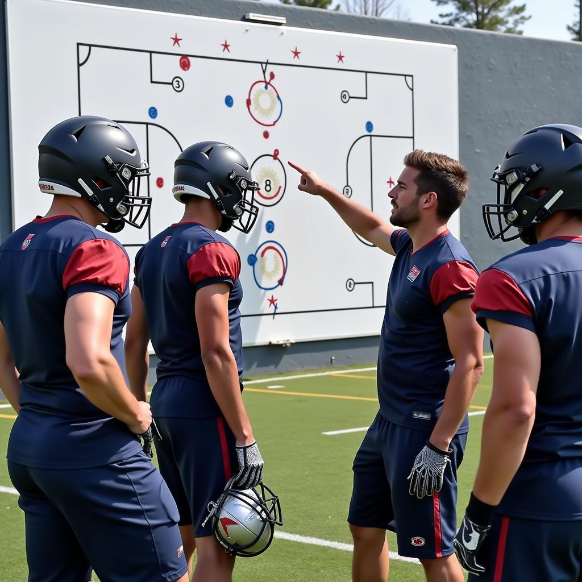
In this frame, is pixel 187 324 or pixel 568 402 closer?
pixel 568 402

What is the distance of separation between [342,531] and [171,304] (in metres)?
3.65

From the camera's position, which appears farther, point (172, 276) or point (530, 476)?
point (172, 276)

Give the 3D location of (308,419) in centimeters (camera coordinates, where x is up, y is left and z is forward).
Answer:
(-132, -18, 1941)

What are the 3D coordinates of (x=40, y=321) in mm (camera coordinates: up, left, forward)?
(-102, 840, 6312)

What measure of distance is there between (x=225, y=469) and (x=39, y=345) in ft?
6.58

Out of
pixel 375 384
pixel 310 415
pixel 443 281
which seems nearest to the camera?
pixel 443 281

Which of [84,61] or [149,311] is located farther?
[84,61]

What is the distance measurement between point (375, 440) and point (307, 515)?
4083 mm

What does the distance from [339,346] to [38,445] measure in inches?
862

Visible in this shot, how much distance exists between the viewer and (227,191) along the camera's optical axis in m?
8.94

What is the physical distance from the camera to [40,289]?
6.23 m

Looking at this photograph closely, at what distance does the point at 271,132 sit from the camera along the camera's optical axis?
86.7 feet

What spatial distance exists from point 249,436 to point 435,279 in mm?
1065

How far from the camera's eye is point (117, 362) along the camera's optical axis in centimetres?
649

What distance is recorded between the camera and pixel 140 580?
6.36m

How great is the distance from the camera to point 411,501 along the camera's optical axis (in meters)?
7.87

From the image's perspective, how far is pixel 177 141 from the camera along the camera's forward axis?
80.9 ft

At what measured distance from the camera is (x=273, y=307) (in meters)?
26.5

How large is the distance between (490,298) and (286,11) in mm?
21938

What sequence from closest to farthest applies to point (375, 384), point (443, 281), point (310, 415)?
point (443, 281)
point (310, 415)
point (375, 384)

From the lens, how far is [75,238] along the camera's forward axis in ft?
20.8

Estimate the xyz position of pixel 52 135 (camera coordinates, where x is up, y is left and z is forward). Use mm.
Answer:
(569, 875, 6887)
